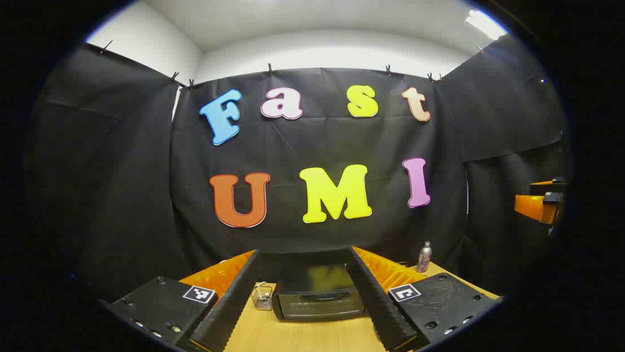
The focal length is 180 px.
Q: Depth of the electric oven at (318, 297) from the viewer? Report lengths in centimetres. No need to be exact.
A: around 37 centimetres
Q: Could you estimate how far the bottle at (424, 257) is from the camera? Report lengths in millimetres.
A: around 585 millimetres
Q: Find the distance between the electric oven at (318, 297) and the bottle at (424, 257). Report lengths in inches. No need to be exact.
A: around 20 inches
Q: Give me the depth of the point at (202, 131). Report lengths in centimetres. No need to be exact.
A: around 82 centimetres
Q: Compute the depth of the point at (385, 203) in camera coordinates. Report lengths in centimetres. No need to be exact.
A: around 81 centimetres
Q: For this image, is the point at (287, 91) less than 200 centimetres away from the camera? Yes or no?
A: yes
